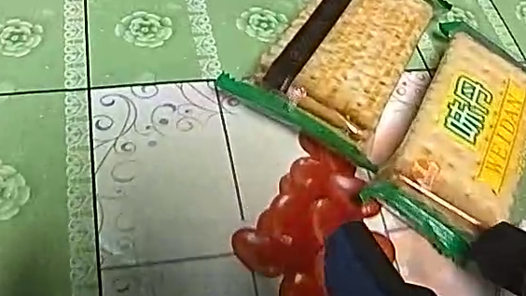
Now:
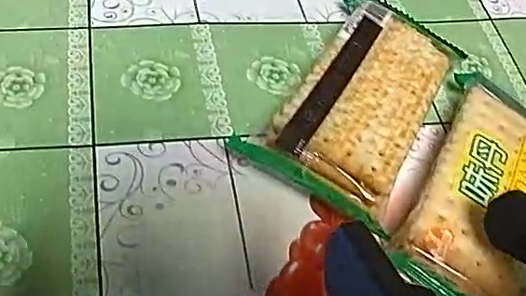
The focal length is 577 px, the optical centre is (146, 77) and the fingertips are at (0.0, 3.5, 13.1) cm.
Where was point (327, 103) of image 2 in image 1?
[312, 44]
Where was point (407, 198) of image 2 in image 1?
[393, 137]
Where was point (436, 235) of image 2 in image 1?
[422, 166]
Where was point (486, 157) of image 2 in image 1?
[471, 96]
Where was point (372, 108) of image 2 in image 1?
[357, 50]
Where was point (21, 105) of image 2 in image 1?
[20, 53]
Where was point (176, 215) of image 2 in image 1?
[169, 151]
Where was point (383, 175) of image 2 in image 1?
[369, 110]
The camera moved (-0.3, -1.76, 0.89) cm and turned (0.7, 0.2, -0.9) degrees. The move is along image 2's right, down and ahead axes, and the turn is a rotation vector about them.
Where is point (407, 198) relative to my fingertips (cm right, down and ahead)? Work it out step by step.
In image 1: (393, 137)
Lens distortion: too large to triangulate
Estimated depth ≈ 19.1 cm
Right of the camera ≈ 9.5 cm
Down from the camera ≈ 4.4 cm
Offset = (right, down, depth) − fingertips = (9.5, 4.4, 19.1) − (0.0, 3.5, 13.1) = (9.5, 0.9, 6.0) cm
Would closing now pinch that exact spot? no
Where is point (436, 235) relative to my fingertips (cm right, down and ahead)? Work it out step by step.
In image 1: (422, 166)
Lens distortion: too large to triangulate
Estimated depth ≈ 16.0 cm
Right of the camera ≈ 9.1 cm
Down from the camera ≈ 5.0 cm
Offset = (right, down, depth) − fingertips = (9.1, 5.0, 16.0) − (0.0, 3.5, 13.1) = (9.1, 1.5, 2.9) cm
Would closing now pinch that exact spot? no
